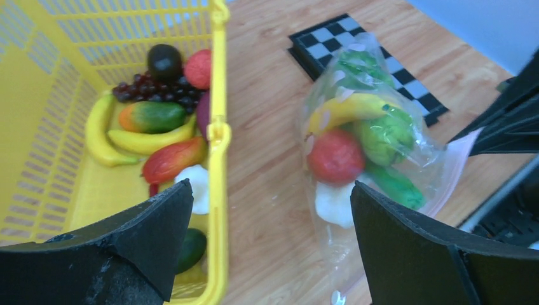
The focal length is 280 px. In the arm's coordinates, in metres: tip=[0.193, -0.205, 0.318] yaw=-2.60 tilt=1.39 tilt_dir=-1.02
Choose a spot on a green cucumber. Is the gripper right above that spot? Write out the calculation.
Green cucumber: pixel (195, 241)
Spot straight below the gripper: (277, 263)
Gap right in the picture ≈ -0.113 m
Gap up in the picture ≈ 0.020 m
Picture right, in the arm's axes = (cos(yaw), sin(yaw)) = (cos(-2.60), sin(-2.60)) = (-0.857, -0.516)
Picture up, in the arm's axes = (-sin(yaw), cos(yaw)) = (0.516, -0.857)
Move = gap right × picture right + gap up × picture up = -0.113 × (-0.857, -0.516) + 0.020 × (0.516, -0.857) = (0.107, 0.041) m
Goal = tip + move = (0.193, -0.205) + (0.107, 0.041) = (0.300, -0.164) m
Distance to move = √(0.107² + 0.041²) = 0.115 m
Lined up (within 0.02 m)? 0.115 ≥ 0.02, so no
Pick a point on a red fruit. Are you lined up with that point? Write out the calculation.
Red fruit: pixel (197, 70)
Spot straight below the gripper: (277, 263)
Gap right in the picture ≈ -0.135 m
Gap up in the picture ≈ 0.295 m
Picture right, in the arm's axes = (cos(yaw), sin(yaw)) = (cos(-2.60), sin(-2.60)) = (-0.857, -0.516)
Picture up, in the arm's axes = (-sin(yaw), cos(yaw)) = (0.516, -0.857)
Move = gap right × picture right + gap up × picture up = -0.135 × (-0.857, -0.516) + 0.295 × (0.516, -0.857) = (0.268, -0.183) m
Goal = tip + move = (0.193, -0.205) + (0.268, -0.183) = (0.461, -0.388) m
Distance to move = √(0.268² + (-0.183)²) = 0.325 m
Lined up (within 0.02 m)? 0.325 ≥ 0.02, so no
